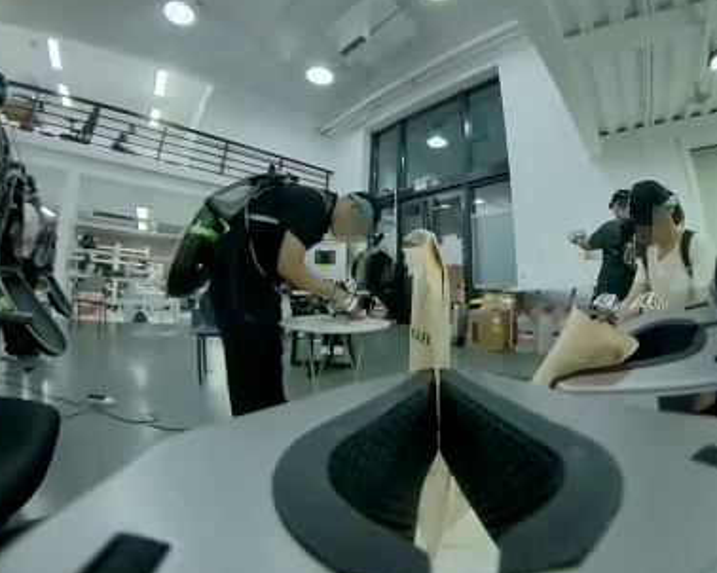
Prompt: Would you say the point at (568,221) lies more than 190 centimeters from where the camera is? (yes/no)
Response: yes

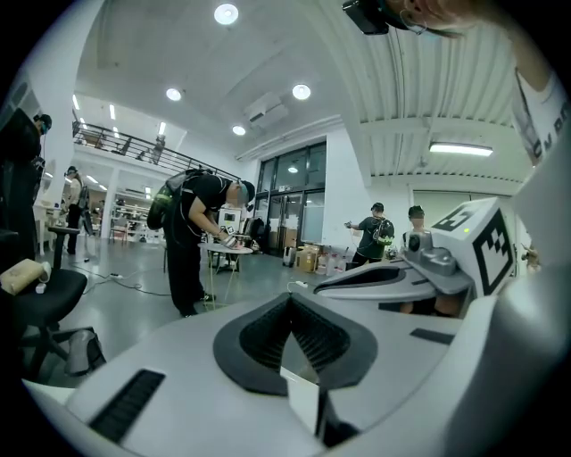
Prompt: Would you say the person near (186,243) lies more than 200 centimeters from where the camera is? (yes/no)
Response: no

